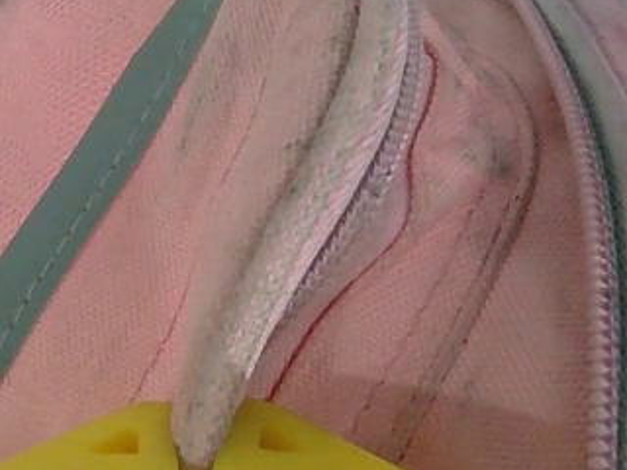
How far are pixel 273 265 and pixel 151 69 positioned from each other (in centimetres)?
5.7

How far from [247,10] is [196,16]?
0.46 inches

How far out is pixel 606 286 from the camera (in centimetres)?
9.9

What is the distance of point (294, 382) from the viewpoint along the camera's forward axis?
0.107 metres

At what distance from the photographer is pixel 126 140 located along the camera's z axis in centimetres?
12.6

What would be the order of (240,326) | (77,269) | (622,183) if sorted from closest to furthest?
1. (240,326)
2. (622,183)
3. (77,269)

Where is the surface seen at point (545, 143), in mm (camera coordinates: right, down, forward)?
(31, -13, 111)

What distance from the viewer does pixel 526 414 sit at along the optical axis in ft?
0.333

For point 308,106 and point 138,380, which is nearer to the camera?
point 308,106

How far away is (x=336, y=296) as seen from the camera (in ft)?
0.351

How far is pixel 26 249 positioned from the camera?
0.425ft

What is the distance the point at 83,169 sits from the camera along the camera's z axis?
12.9 centimetres

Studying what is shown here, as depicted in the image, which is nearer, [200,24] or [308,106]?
[308,106]

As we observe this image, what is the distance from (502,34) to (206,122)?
0.149 feet

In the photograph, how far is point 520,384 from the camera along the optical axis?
4.04 inches

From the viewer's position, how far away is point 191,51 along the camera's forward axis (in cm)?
12.2

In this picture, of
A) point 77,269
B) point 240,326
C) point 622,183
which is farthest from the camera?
point 77,269

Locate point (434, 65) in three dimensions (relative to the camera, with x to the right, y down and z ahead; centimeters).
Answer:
(1.6, -2.3, 10.9)

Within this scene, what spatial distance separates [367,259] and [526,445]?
3.0 cm

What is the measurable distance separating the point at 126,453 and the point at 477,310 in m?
0.052

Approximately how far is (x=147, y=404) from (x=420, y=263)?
4.1 centimetres

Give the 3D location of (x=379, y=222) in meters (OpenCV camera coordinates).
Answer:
(0.008, -0.002, 0.103)

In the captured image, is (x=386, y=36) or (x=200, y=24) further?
(x=200, y=24)
